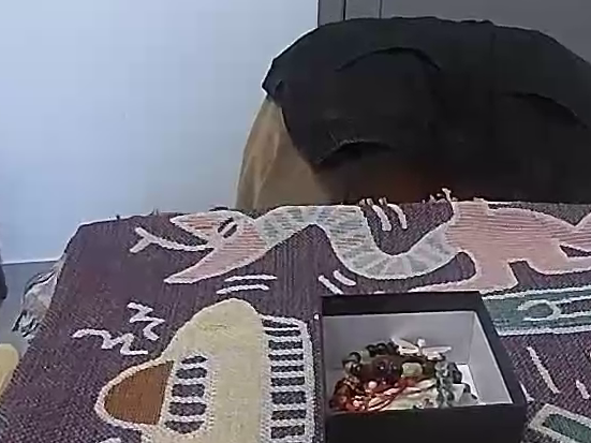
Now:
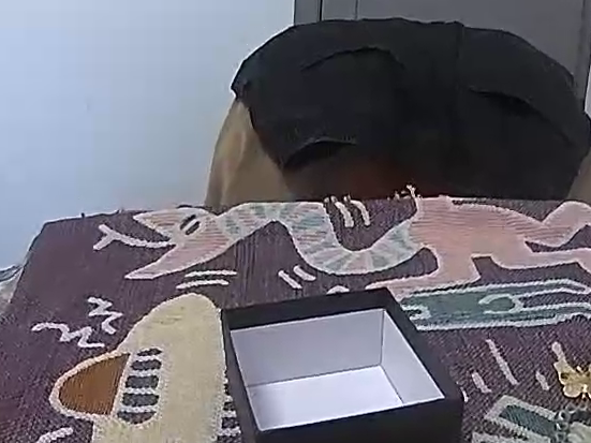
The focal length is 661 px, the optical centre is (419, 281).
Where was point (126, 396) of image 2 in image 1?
[172, 405]
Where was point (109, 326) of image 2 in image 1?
[152, 333]
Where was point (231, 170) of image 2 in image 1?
[262, 171]
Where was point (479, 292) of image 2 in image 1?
[518, 298]
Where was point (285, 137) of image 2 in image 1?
[320, 139]
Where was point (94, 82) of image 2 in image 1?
[117, 74]
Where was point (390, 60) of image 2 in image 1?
[423, 60]
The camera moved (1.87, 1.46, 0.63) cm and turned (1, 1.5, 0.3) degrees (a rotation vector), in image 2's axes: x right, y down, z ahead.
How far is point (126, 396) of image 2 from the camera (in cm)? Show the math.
Same point in image 1: (172, 405)
Lens distortion: too large to triangulate
Estimated depth ≈ 38.2 cm
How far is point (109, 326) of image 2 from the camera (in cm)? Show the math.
Same point in image 1: (152, 333)
Lens distortion: too large to triangulate
Estimated depth ≈ 44.8 cm
